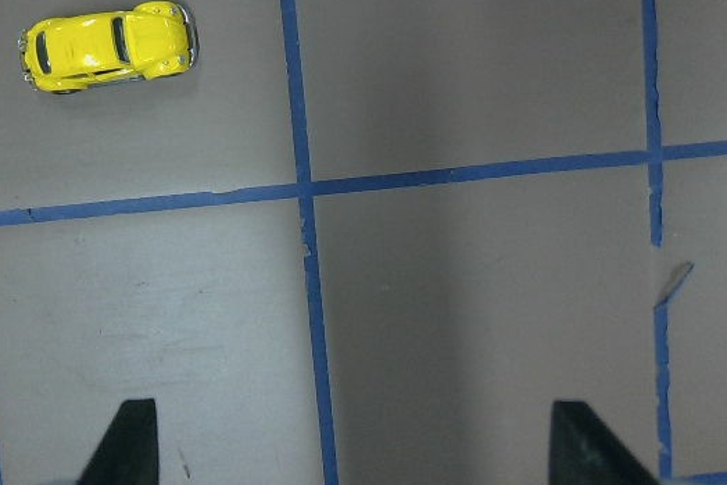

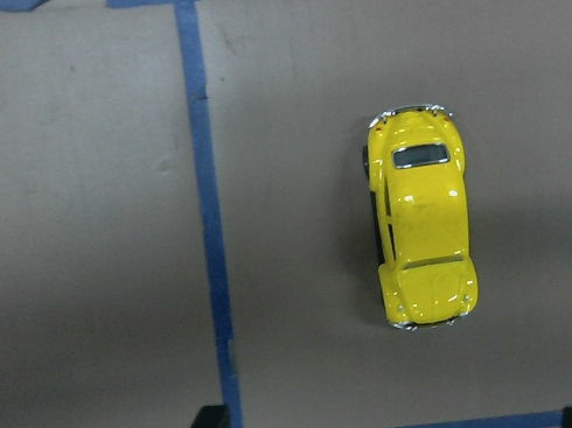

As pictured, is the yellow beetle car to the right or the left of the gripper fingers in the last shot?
right

